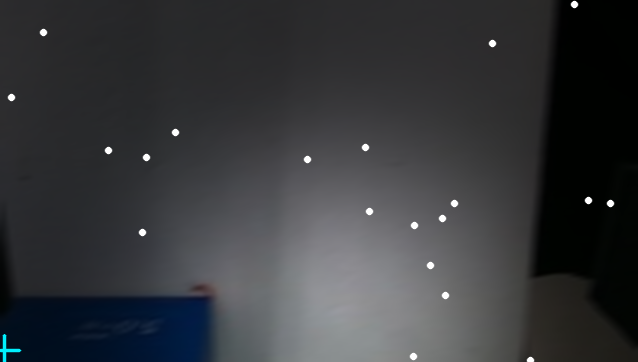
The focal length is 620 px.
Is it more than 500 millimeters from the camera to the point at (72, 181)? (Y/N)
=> N
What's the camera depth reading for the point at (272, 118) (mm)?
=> ~259 millimeters
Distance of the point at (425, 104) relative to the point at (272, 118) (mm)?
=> ~64 millimeters
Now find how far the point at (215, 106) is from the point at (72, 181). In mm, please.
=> ~70 millimeters
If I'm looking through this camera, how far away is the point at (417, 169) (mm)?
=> ~272 millimeters
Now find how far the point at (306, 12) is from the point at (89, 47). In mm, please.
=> ~89 millimeters
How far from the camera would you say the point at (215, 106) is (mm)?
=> ~255 millimeters
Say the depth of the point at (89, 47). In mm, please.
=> ~242 millimeters
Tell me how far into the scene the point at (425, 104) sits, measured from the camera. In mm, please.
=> ~264 millimeters
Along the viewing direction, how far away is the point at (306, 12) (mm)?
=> ~248 millimeters
